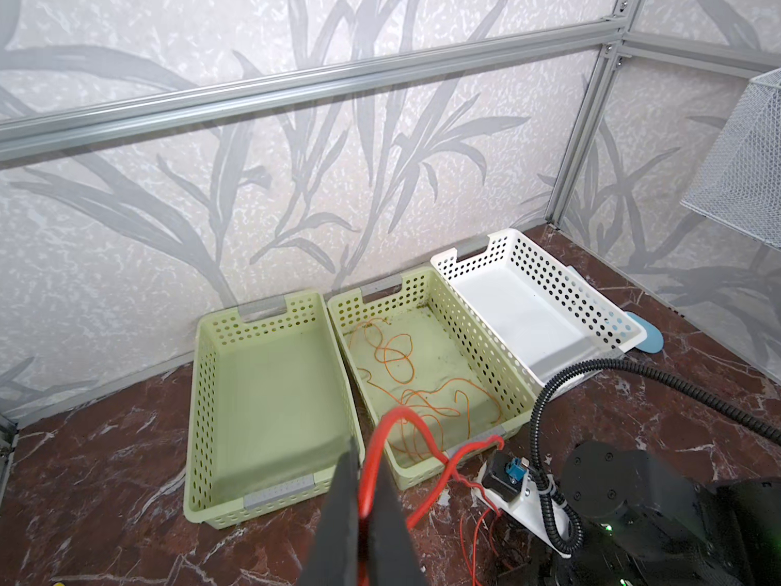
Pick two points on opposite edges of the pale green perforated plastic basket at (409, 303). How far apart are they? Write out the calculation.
True span ≈ 22.1 cm
Edge pixels: (361, 393), (490, 336)
Span in pixels = √((490 - 361)² + (393 - 336)²) = 141 px
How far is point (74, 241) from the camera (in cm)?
47.0
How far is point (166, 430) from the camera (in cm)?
53.4
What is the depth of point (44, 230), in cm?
44.7
